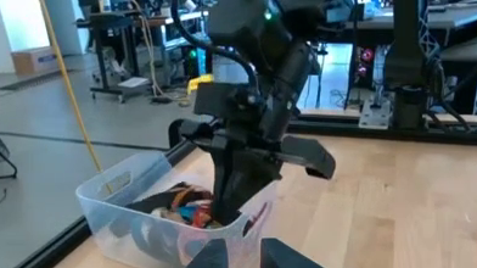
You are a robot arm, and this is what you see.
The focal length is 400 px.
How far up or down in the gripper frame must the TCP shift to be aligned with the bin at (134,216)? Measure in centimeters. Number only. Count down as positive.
9.8

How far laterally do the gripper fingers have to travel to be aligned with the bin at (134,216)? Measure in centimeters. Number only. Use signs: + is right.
-7.5

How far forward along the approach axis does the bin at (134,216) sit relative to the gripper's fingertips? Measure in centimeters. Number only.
23.3

